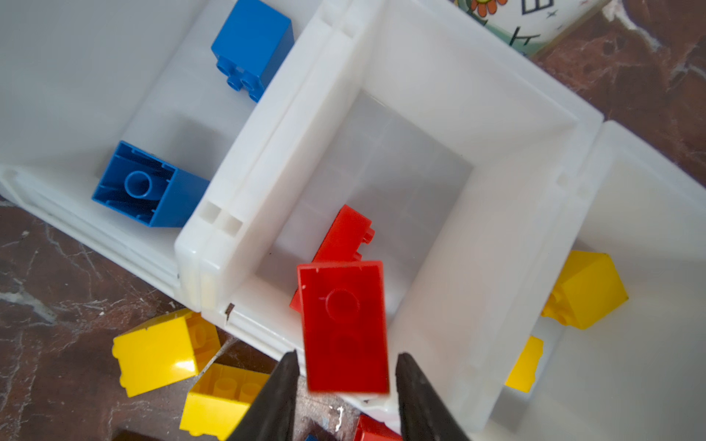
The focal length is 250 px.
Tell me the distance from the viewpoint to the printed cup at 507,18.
153 mm
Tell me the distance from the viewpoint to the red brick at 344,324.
90 mm
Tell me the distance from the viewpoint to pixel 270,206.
110 mm
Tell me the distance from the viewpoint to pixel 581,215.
110 mm
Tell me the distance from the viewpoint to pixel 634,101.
204 mm
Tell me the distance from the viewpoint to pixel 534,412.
180 mm
